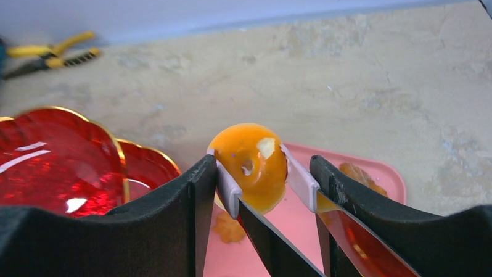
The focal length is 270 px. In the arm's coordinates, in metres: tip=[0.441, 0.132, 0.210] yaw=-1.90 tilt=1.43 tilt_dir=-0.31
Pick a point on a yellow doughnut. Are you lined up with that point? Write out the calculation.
Yellow doughnut: at (249, 153)
Going straight down, the gripper lands at: (263, 160)
Error right in the image ~ -0.007 m
Error up in the image ~ 0.003 m
Image right, in the arm's axes = (cos(yaw), sin(yaw)) = (cos(-1.90), sin(-1.90)) = (-0.323, -0.946)
Image up, in the arm's axes = (-sin(yaw), cos(yaw)) = (0.946, -0.323)
Move = error right * image right + error up * image up = -0.007 * (-0.323, -0.946) + 0.003 * (0.946, -0.323) = (0.005, 0.006) m
New position = tip + move = (0.441, 0.132) + (0.005, 0.006) = (0.446, 0.138) m
Length of the move = sqrt(0.005**2 + 0.006**2) = 0.008 m
Lined up (within 0.02 m)? 0.008 < 0.02, so yes
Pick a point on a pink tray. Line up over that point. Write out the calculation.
Pink tray: at (233, 261)
Going straight down, the gripper lands at: (263, 160)
Error right in the image ~ -0.056 m
Error up in the image ~ -0.035 m
Image right, in the arm's axes = (cos(yaw), sin(yaw)) = (cos(-1.90), sin(-1.90)) = (-0.323, -0.946)
Image up, in the arm's axes = (-sin(yaw), cos(yaw)) = (0.946, -0.323)
Move = error right * image right + error up * image up = -0.056 * (-0.323, -0.946) + (-0.035) * (0.946, -0.323) = (-0.015, 0.064) m
New position = tip + move = (0.441, 0.132) + (-0.015, 0.064) = (0.426, 0.196) m
Length of the move = sqrt((-0.015)**2 + 0.064**2) = 0.066 m
Lined up to begin with (within 0.02 m)? 0.066 >= 0.02, so no
